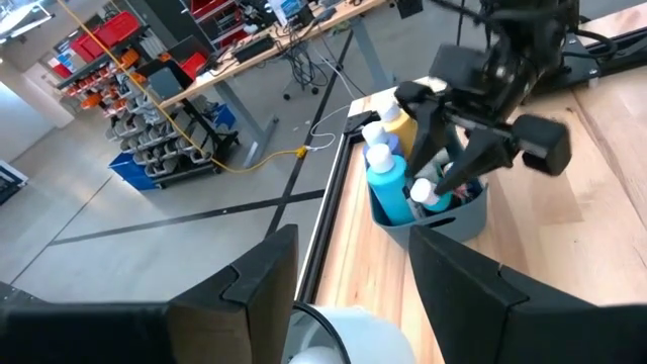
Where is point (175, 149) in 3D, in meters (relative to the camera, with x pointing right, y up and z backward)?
(-1.337, 0.317, -2.889)

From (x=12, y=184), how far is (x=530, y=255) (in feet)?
22.879

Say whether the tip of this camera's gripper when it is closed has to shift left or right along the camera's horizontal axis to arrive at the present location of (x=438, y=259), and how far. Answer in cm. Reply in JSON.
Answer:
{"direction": "right", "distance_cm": 1.8}

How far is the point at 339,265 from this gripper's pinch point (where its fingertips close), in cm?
40.4

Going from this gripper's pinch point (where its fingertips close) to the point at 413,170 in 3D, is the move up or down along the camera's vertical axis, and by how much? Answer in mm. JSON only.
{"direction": "up", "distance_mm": 35}

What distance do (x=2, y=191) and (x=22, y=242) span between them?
67.69 inches

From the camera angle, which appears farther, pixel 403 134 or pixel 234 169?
pixel 234 169

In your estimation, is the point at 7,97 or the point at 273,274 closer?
the point at 273,274

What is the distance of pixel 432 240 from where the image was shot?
8.9 cm

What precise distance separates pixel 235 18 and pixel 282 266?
17.227 ft

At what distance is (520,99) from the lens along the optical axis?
323 mm

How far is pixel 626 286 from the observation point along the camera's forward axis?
31.2cm

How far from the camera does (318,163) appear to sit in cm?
235.9

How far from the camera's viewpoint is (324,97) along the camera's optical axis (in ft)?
10.175

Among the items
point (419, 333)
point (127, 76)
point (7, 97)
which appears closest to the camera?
point (419, 333)

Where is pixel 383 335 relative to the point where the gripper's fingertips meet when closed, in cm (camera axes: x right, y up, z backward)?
(3.6, -10.2, -15.3)

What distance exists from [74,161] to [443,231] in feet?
20.851

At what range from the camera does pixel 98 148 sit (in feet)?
16.726

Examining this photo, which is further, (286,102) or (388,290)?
(286,102)

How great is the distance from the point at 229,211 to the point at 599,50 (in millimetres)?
2299

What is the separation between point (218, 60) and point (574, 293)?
2.532 m

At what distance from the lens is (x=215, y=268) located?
2.053m

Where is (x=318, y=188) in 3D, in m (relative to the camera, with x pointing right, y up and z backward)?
(-0.047, -0.024, -2.139)

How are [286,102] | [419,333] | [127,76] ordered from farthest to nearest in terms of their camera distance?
[286,102] → [127,76] → [419,333]

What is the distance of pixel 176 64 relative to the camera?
2331 mm

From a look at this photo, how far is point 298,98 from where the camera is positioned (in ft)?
11.011

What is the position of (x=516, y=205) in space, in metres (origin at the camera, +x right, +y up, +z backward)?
(0.250, -0.027, -0.428)
